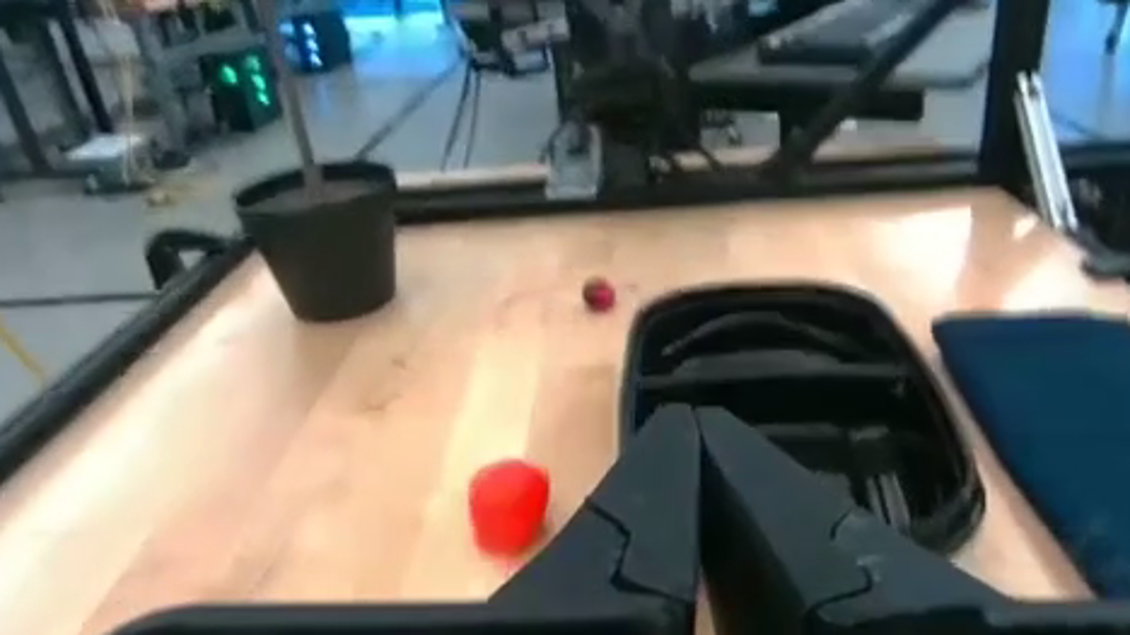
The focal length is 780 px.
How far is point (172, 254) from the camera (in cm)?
71.3
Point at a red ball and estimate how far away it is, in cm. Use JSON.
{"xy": [508, 493], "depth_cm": 36.4}
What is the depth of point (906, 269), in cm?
61.1
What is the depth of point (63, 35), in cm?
410.3
